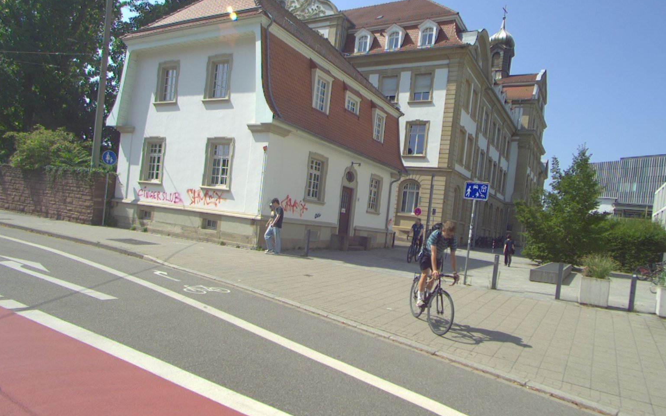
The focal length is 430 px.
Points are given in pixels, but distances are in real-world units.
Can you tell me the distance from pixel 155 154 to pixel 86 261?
9516 mm

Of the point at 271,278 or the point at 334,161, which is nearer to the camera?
the point at 271,278

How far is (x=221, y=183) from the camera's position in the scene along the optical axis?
16.5m

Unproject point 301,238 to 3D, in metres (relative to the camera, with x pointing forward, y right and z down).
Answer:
(17.01, -1.26, 1.17)

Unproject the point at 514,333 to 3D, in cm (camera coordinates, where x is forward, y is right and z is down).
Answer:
(704, 309, 204)

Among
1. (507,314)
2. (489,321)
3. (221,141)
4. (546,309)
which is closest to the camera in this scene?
(489,321)

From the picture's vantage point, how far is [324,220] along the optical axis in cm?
1852

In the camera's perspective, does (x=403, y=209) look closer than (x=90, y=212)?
No

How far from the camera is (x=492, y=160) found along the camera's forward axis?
4726 centimetres

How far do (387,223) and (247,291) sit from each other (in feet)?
52.6

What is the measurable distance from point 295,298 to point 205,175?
9916mm

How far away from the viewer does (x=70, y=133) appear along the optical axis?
23.2 metres

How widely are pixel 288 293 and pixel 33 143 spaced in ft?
64.9

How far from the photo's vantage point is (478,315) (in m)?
8.02

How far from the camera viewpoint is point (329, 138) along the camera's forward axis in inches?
690

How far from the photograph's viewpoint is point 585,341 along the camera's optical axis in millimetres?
6827

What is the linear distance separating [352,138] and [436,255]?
45.2ft

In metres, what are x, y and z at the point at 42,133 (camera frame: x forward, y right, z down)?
(22.60, -14.84, -3.64)

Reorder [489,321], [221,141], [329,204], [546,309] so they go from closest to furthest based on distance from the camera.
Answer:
1. [489,321]
2. [546,309]
3. [221,141]
4. [329,204]

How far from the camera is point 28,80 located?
1090 inches

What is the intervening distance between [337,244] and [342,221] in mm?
1761

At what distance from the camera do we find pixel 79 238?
46.5ft

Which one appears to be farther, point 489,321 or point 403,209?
point 403,209
